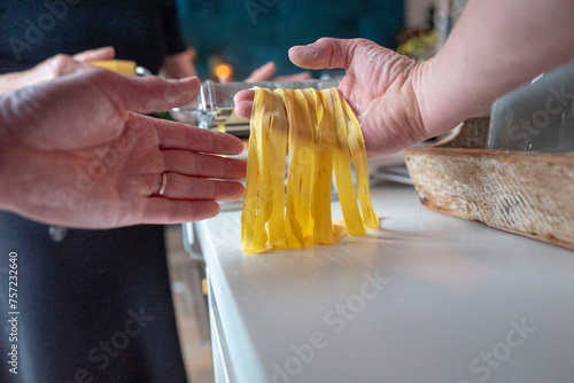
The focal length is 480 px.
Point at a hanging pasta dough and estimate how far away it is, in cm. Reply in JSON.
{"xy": [308, 171], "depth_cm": 41.2}
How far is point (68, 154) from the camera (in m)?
0.38
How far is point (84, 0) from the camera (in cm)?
58.0
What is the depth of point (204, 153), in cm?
44.6
